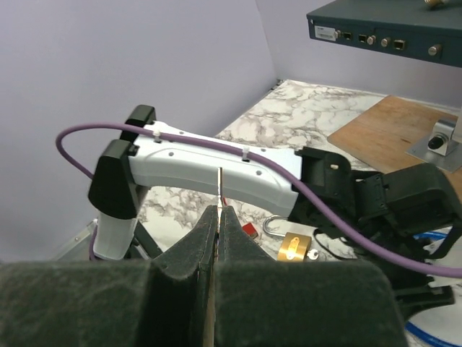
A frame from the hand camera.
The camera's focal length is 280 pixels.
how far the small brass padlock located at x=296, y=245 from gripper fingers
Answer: about 42.8 cm
